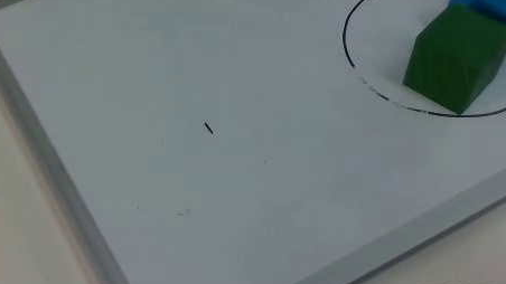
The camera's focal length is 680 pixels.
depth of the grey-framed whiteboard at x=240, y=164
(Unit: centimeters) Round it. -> 48
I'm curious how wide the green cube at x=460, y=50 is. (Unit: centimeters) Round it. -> 6
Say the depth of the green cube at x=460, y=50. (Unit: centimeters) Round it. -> 47
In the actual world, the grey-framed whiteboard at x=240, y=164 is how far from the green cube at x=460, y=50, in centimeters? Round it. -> 17
